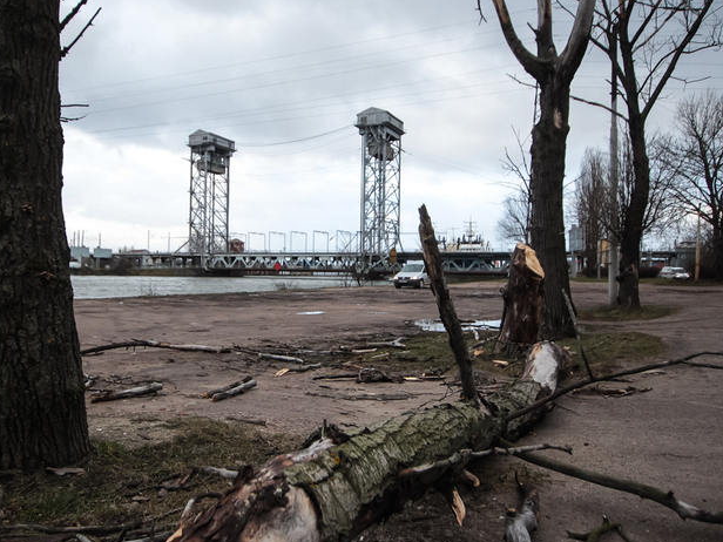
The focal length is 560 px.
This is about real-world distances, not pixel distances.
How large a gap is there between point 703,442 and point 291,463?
3182 millimetres

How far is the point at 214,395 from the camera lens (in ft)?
16.1

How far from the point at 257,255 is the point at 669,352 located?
69.6m

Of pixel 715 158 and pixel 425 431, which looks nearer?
pixel 425 431

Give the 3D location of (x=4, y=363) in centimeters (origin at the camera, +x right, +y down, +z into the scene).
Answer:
(-182, 47, 268)

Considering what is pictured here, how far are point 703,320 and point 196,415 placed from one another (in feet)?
34.3

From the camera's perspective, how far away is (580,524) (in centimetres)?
266

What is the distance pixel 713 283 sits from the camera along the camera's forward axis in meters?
34.6

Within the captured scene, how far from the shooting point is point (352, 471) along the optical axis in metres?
2.15

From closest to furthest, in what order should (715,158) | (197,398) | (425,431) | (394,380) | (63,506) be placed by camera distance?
(63,506) < (425,431) < (197,398) < (394,380) < (715,158)

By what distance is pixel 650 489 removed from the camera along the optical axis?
2471 millimetres

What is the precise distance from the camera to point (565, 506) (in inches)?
113

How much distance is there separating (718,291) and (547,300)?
68.9ft

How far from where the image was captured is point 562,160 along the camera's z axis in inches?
349

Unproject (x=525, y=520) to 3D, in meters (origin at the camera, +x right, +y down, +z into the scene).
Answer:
(0.70, 1.08, 2.51)

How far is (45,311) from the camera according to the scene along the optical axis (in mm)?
2775

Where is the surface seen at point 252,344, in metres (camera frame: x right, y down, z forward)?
(-1.74, 1.16, 8.71)

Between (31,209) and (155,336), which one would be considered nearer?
(31,209)

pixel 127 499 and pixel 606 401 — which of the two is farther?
pixel 606 401

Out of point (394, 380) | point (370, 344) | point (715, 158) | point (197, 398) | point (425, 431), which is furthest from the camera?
point (715, 158)

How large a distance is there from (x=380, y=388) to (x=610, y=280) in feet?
39.6

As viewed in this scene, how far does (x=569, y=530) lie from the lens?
2.60 m

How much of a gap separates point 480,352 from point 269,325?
218 inches
